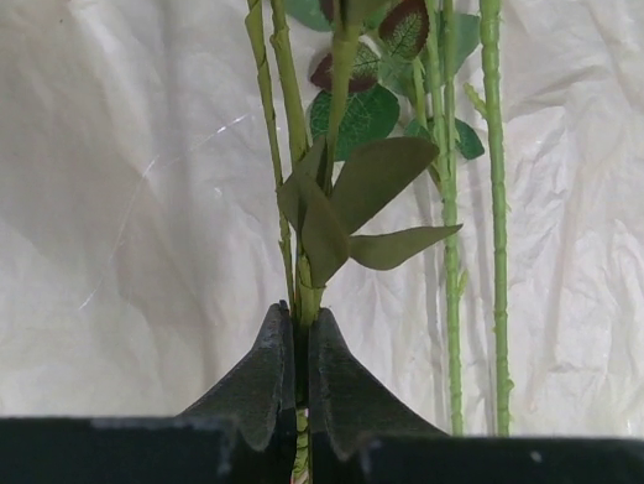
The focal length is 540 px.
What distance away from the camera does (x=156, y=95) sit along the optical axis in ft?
0.585

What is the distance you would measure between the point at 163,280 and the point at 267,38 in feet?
0.305

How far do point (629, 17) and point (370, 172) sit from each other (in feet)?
0.633

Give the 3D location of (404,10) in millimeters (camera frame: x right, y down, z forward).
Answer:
(28, -79, 186)

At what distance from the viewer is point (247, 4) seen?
0.593ft

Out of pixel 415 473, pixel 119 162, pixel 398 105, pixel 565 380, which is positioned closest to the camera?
pixel 415 473

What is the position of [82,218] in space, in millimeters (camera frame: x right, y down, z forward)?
(-72, -7, 159)

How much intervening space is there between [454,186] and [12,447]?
200 millimetres

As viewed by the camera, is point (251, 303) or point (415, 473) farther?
point (251, 303)

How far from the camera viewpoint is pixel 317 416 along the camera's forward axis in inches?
3.04

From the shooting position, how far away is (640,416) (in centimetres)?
27.5

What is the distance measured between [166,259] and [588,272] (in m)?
0.192

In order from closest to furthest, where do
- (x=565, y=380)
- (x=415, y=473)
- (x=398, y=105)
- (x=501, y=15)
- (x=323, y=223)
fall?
(x=415, y=473) → (x=323, y=223) → (x=398, y=105) → (x=501, y=15) → (x=565, y=380)

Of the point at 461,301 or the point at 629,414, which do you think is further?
the point at 629,414

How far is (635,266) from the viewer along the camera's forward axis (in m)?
0.259

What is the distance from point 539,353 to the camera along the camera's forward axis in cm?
25.2

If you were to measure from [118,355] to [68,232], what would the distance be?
0.151ft

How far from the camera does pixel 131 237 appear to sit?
175mm

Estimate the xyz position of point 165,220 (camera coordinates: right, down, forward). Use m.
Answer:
(-0.055, -0.007, 0.186)

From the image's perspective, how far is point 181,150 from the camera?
0.607ft

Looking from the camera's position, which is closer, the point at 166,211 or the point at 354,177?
the point at 354,177

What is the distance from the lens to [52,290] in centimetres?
15.6

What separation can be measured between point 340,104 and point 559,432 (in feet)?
0.723
